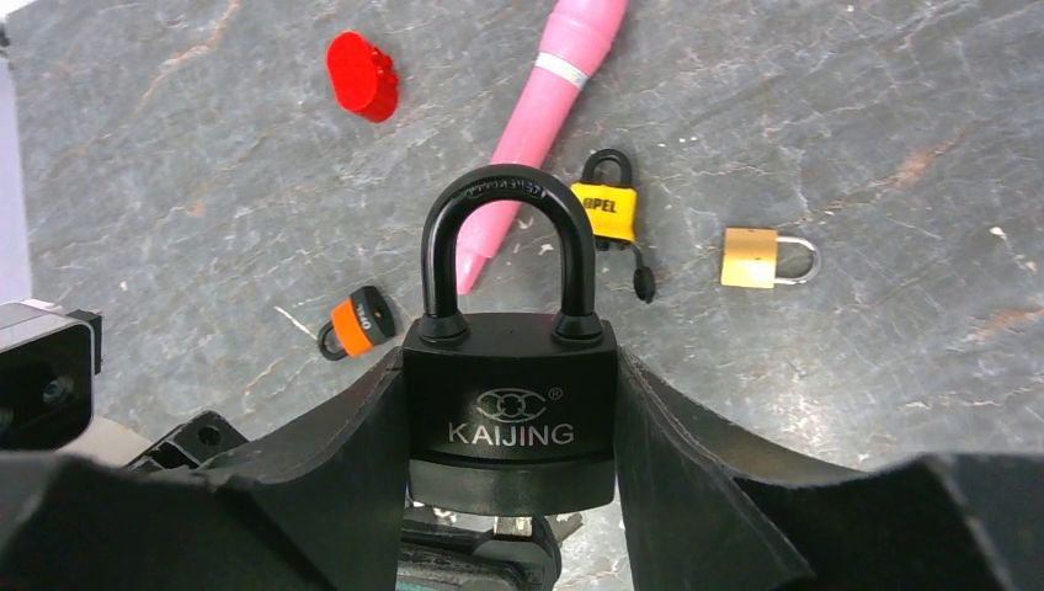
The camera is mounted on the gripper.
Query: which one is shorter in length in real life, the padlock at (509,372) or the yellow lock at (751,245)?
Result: The yellow lock.
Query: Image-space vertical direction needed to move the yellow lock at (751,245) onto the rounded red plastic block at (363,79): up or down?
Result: Up.
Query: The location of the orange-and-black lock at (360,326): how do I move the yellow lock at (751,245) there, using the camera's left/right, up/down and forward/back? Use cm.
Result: 26.9 centimetres left, 5.5 centimetres down, 8.5 centimetres forward.
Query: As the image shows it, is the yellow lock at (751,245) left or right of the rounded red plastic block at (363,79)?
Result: Right.
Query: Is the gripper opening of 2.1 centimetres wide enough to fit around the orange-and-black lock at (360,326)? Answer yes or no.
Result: No.
